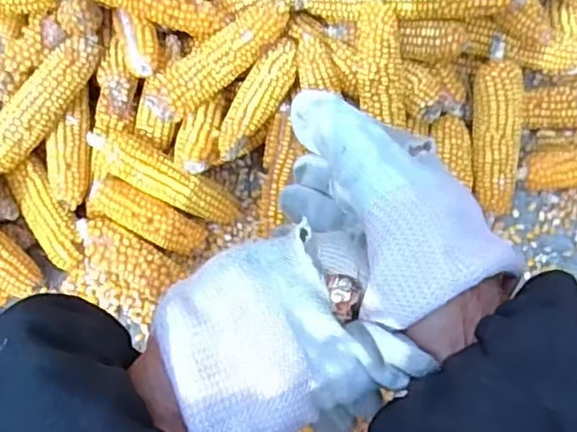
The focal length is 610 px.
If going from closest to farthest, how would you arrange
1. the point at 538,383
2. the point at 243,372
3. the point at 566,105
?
1. the point at 538,383
2. the point at 243,372
3. the point at 566,105

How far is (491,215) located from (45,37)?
1.733 ft

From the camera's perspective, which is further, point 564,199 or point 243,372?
point 564,199

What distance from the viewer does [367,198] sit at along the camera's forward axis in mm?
224

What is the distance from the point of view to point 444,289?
20.5 centimetres

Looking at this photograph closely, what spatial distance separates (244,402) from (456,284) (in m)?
0.08

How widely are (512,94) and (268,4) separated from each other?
0.29 metres

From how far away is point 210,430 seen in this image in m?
0.20

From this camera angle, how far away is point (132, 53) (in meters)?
0.63

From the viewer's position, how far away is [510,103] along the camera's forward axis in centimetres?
66.7

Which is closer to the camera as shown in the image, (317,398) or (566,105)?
(317,398)

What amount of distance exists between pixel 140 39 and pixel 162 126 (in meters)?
0.11

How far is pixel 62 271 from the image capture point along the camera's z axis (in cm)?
69.2

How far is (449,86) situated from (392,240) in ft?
1.77

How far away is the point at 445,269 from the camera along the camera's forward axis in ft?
0.68

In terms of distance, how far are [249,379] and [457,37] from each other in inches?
21.70

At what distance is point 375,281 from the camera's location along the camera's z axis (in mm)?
216

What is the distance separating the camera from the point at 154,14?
605 mm

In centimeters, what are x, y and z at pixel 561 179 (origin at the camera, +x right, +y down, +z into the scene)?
(30.6, -4.1, 68.8)

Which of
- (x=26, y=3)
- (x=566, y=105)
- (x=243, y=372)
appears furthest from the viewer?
(x=566, y=105)

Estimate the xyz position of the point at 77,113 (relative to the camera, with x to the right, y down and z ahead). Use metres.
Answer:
(-0.238, -0.116, 0.671)

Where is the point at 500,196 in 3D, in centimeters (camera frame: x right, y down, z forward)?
(23.7, -2.2, 68.6)

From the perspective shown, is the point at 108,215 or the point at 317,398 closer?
the point at 317,398
